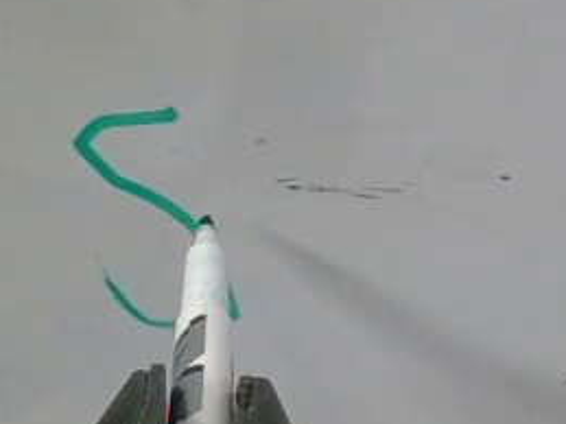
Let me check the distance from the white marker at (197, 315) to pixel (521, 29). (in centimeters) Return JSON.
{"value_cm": 8.3}
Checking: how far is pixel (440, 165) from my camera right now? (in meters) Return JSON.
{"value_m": 0.206}
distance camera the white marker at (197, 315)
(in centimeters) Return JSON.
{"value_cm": 15.9}
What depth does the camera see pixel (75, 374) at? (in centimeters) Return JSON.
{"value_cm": 25.2}
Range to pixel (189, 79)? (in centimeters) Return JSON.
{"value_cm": 18.9}
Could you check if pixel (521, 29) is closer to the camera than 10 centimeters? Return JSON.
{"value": false}
